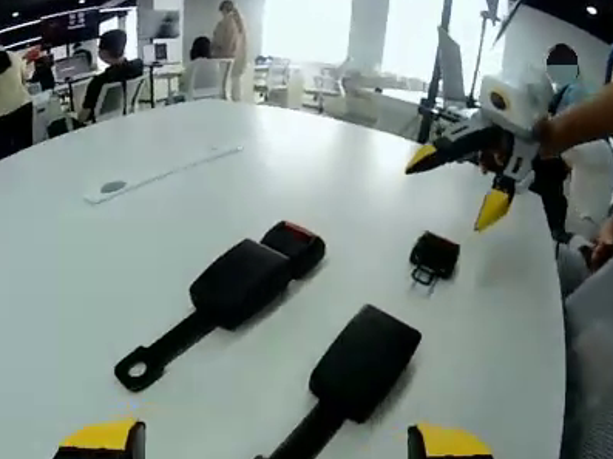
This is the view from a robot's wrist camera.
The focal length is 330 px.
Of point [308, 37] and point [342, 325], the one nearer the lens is point [342, 325].
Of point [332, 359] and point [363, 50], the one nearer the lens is point [332, 359].
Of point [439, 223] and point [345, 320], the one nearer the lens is point [345, 320].
